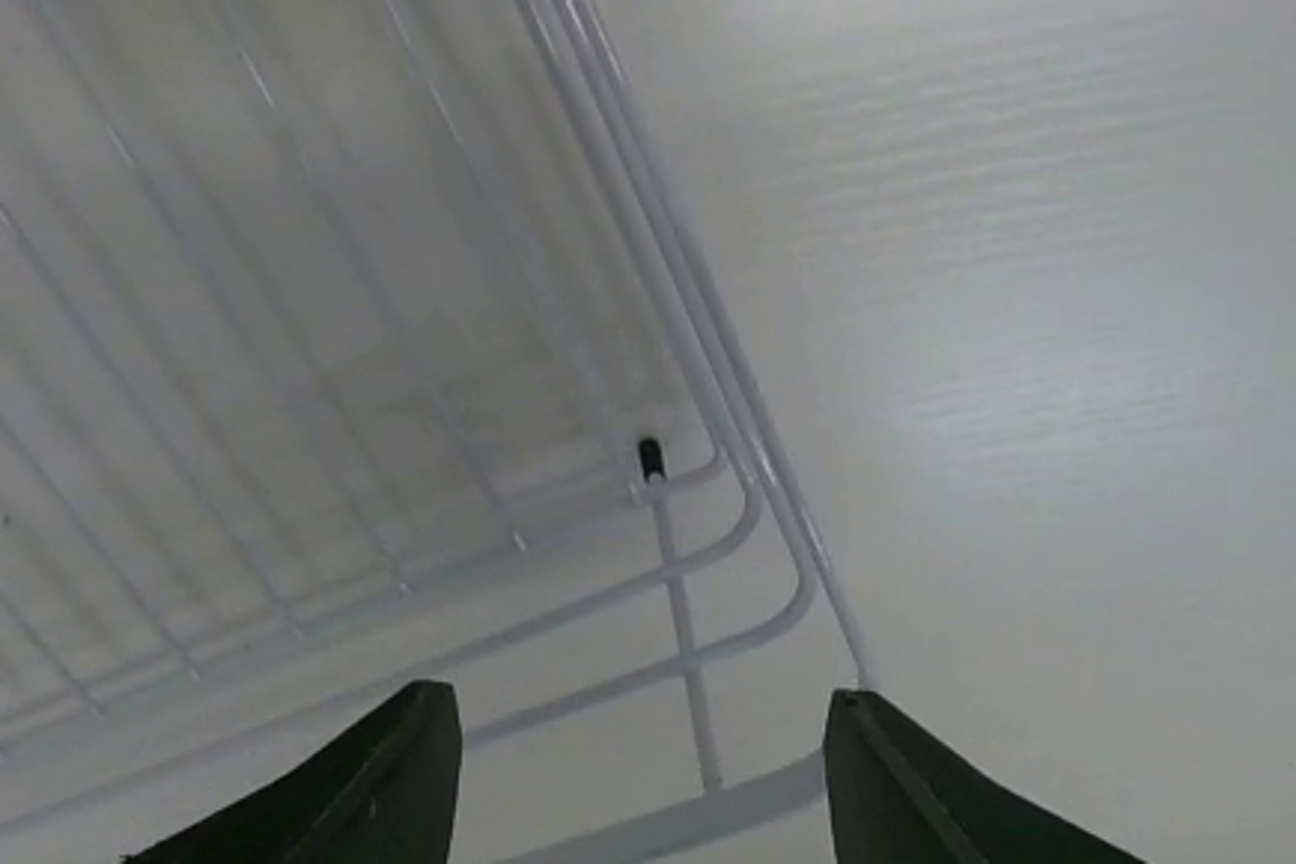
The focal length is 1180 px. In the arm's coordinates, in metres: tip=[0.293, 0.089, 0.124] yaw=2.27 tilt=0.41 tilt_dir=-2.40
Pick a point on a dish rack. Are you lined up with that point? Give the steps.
Dish rack: pixel (236, 293)
Where the gripper would land: (646, 372)
Offset right in the picture ≈ -0.092 m
Offset up in the picture ≈ 0.020 m
Picture right, in the arm's axes = (cos(yaw), sin(yaw)) = (cos(2.27), sin(2.27)) = (-0.644, 0.765)
Picture up, in the arm's axes = (-sin(yaw), cos(yaw)) = (-0.765, -0.644)
Move = offset right · picture right + offset up · picture up = -0.092 · (-0.644, 0.765) + 0.020 · (-0.765, -0.644) = (0.044, -0.083) m
Goal = tip + move = (0.293, 0.089) + (0.044, -0.083) = (0.337, 0.006) m
Distance to move = √(0.044² + (-0.083)²) = 0.094 m
Lined up (within 0.02 m)? 0.094 ≥ 0.02, so no
